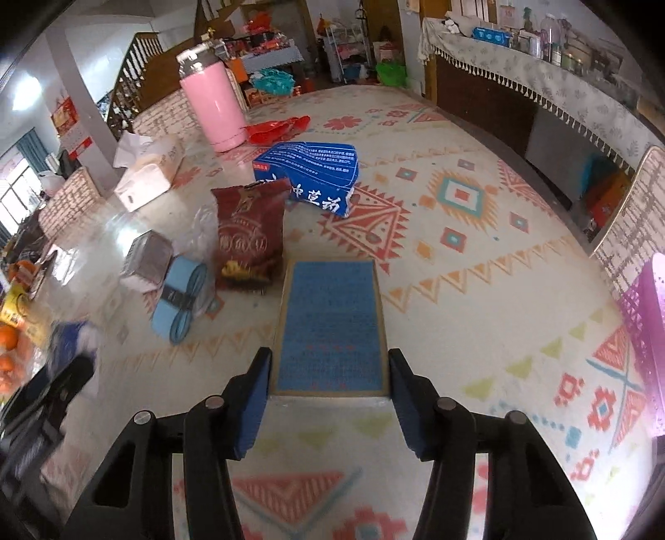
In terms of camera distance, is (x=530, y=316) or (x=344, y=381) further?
(x=530, y=316)

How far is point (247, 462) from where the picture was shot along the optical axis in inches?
4.57

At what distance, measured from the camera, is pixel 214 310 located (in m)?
0.178

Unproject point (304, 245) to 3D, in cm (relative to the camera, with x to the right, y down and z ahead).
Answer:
(-1.8, -3.2, 19.3)

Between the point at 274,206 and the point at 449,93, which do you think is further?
the point at 449,93

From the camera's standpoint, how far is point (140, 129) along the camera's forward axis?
58.1 cm

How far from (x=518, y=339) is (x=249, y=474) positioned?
179 millimetres

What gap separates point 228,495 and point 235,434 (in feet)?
0.069

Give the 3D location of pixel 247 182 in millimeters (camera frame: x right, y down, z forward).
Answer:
(-93, -120, 266)

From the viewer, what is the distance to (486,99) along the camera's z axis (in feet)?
2.787

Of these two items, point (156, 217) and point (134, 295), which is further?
point (156, 217)

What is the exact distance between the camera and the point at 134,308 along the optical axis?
19.9 cm

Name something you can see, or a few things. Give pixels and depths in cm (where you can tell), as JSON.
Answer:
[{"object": "pink-purple basket", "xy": [648, 332]}, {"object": "flat blue box", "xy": [331, 324], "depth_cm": 11.3}]

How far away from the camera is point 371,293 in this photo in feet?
0.411

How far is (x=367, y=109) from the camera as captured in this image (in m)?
0.334

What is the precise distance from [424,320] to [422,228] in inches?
2.97

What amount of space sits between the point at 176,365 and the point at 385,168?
255mm

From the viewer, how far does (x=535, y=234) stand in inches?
6.22
